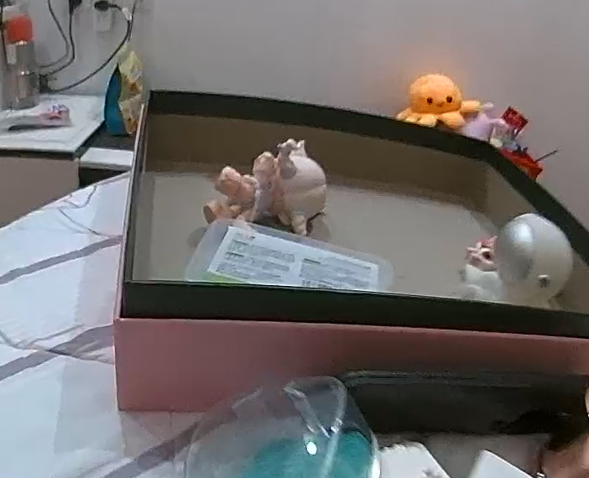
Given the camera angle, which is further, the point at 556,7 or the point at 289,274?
the point at 556,7

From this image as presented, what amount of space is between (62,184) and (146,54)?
463mm

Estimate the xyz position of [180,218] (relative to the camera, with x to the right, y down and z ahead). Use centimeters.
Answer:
(-6.7, -1.3, 30.4)

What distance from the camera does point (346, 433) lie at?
0.514 ft

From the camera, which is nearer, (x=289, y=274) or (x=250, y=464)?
(x=250, y=464)

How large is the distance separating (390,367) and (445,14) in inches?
52.35

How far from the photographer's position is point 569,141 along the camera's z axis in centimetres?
142.7

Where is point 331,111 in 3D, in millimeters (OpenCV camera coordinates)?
(30, -96, 384)

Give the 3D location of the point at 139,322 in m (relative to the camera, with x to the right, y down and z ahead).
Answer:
(-0.050, 0.027, 0.161)

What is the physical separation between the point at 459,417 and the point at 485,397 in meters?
0.014

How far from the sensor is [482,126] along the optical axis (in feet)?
4.094

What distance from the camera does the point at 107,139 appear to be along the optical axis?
1.189 metres

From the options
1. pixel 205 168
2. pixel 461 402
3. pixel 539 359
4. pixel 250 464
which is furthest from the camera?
pixel 205 168

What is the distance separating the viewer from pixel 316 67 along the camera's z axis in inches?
53.35

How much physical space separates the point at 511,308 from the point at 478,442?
62 mm

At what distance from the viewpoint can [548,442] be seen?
20.5 centimetres

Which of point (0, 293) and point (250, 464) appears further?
point (0, 293)

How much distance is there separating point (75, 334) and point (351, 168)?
0.853ft

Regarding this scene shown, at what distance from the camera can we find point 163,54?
1.325m

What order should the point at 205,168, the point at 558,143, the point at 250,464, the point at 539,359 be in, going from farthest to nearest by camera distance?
the point at 558,143 > the point at 205,168 > the point at 539,359 > the point at 250,464

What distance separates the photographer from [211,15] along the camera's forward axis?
127.6 cm

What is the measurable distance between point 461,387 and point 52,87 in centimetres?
144.9

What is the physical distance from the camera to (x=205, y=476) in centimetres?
16.2
